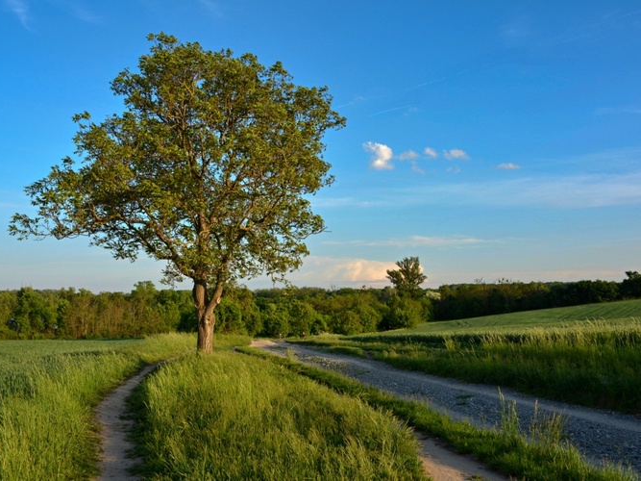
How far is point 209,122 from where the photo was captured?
722 inches

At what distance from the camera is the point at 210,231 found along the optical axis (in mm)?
19002

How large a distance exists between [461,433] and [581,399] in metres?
5.54

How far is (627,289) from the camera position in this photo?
73801mm

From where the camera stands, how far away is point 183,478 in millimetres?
5965

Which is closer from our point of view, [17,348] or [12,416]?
[12,416]

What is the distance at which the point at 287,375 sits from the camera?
14433 millimetres

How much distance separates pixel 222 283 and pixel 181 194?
448 centimetres

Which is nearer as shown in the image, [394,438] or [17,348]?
[394,438]

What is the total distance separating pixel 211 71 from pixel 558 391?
53.1ft

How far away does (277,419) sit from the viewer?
26.3ft

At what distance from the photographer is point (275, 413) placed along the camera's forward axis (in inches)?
331

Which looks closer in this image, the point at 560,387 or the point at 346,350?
the point at 560,387

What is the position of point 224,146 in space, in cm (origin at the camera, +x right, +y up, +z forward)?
(-343, 334, 1659)

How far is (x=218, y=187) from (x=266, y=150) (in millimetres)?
2707

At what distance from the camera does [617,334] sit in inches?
639

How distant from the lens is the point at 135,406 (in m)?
11.5

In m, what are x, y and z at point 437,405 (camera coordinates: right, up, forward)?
(2.87, -4.04, 11.48)

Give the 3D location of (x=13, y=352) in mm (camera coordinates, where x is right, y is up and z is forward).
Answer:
(-23703, -8645, 35737)

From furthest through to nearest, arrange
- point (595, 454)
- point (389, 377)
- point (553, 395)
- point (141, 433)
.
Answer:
1. point (389, 377)
2. point (553, 395)
3. point (141, 433)
4. point (595, 454)

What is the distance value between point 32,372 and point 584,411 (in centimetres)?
1515

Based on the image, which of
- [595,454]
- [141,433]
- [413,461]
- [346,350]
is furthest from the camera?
[346,350]

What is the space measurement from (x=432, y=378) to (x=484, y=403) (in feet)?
17.1
